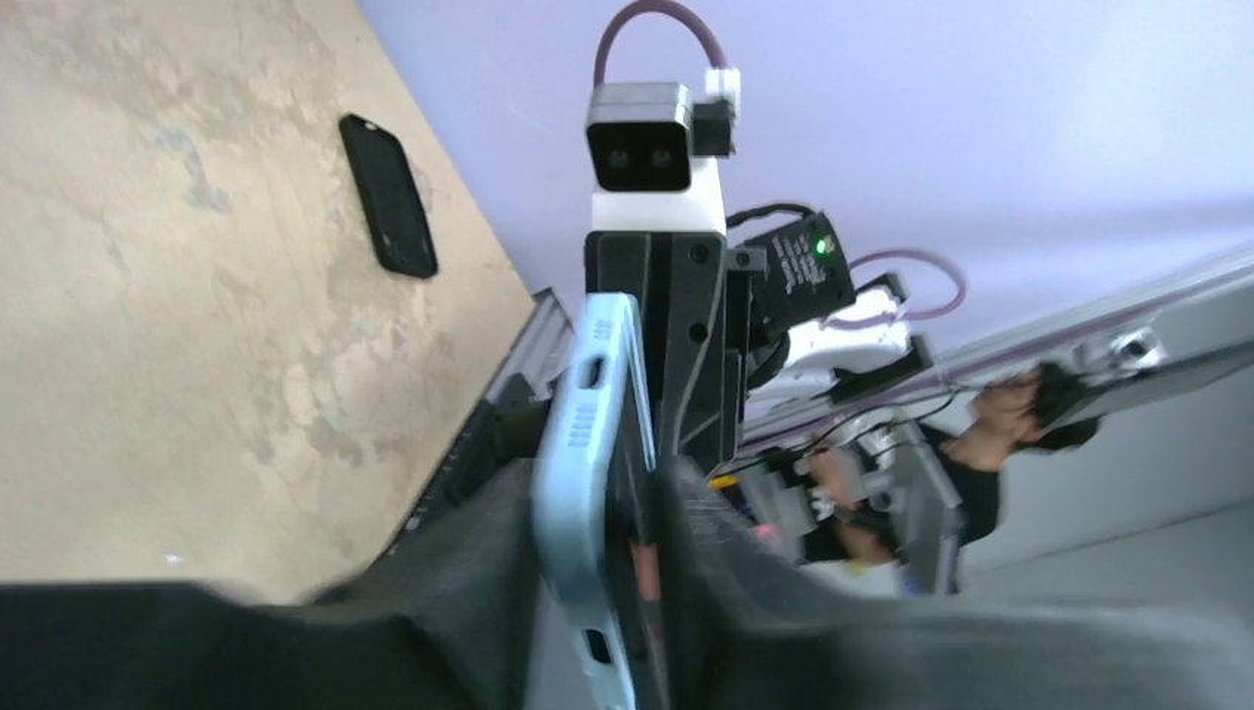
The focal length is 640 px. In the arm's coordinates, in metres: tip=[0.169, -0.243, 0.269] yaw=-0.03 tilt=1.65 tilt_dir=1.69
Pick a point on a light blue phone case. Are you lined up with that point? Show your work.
Light blue phone case: pixel (602, 377)
Where the gripper would land if lowered straight down: left of the picture
Error right in the picture ≈ -0.027 m (as if seen from straight overhead; perspective puts the point's pixel right of the landing spot)
Error up in the picture ≈ -0.003 m
Picture right, in the arm's axes = (cos(yaw), sin(yaw)) = (cos(-0.03), sin(-0.03)) = (1.000, -0.030)
Picture up, in the arm's axes = (-sin(yaw), cos(yaw)) = (0.030, 1.000)
Move = error right · picture right + error up · picture up = -0.027 · (1.000, -0.030) + (-0.003) · (0.030, 1.000) = (-0.027, -0.002) m
Target = tip + move = (0.169, -0.243) + (-0.027, -0.002) = (0.142, -0.245) m
Length of the move = √((-0.027)² + (-0.002)²) = 0.027 m
Lined up (within 0.02 m)? 0.027 ≥ 0.02, so no
